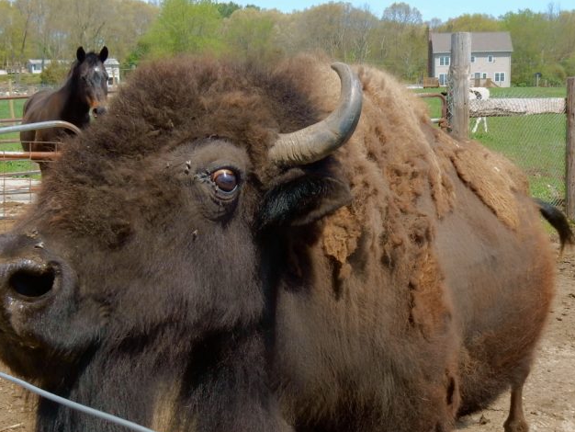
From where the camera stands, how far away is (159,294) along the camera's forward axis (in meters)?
2.57

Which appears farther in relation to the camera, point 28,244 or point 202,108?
point 202,108

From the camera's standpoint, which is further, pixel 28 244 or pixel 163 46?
pixel 163 46

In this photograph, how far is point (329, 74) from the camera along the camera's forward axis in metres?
3.66

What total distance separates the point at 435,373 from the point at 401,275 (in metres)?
0.49

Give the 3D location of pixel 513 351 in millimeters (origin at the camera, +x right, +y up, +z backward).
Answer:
(1422, -850, -4718)

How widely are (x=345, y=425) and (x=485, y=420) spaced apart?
3.26m

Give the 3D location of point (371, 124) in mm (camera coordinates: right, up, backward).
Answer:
(391, 423, -3567)

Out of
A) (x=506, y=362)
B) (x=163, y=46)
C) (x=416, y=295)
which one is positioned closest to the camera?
(x=416, y=295)

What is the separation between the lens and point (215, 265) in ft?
8.76

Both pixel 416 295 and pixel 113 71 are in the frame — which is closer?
pixel 416 295

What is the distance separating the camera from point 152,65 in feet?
9.95

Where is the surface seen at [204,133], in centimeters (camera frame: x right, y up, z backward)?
(-30, 29, -274)

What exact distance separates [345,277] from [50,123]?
21.5 feet

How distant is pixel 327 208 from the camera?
276 cm

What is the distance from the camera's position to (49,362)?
99.2 inches

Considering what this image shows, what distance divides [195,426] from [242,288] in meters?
0.62

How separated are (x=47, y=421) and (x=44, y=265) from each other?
742 millimetres

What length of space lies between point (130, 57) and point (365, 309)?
101ft

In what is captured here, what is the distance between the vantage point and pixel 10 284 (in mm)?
2281

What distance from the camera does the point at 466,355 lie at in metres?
4.01

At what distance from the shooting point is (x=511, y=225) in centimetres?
464

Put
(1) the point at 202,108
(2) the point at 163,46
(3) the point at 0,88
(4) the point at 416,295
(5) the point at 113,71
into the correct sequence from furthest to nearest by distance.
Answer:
(3) the point at 0,88, (2) the point at 163,46, (5) the point at 113,71, (4) the point at 416,295, (1) the point at 202,108
